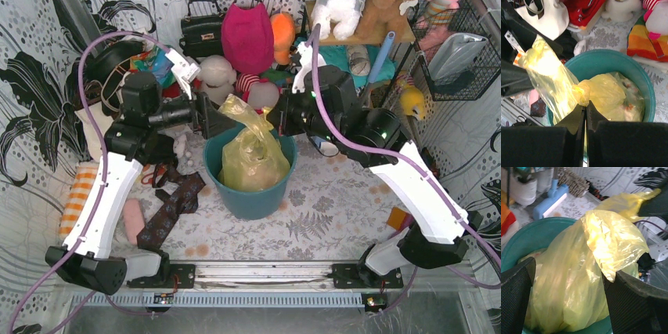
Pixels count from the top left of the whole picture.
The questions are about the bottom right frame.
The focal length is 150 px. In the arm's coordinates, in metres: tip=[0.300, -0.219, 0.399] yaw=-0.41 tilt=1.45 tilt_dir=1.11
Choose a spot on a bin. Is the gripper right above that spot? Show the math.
Bin: at (536, 232)
Where the gripper would land: (526, 307)
Gap right in the image ≈ -0.026 m (measured in the arm's xy plane; from this camera angle, the point appears right of the landing spot)
Gap up in the image ≈ 0.117 m
Image right, in the arm's axes = (cos(yaw), sin(yaw)) = (cos(-0.41), sin(-0.41)) = (0.917, -0.399)
Image up, in the arm's axes = (-sin(yaw), cos(yaw)) = (0.399, 0.917)
Move = gap right · image right + gap up · image up = -0.026 · (0.917, -0.399) + 0.117 · (0.399, 0.917) = (0.023, 0.118) m
New position = tip + move = (0.300, -0.219) + (0.023, 0.118) = (0.323, -0.101) m
Length of the move = √(0.023² + 0.118²) = 0.120 m
Lined up (within 0.02 m)? 0.120 ≥ 0.02, so no
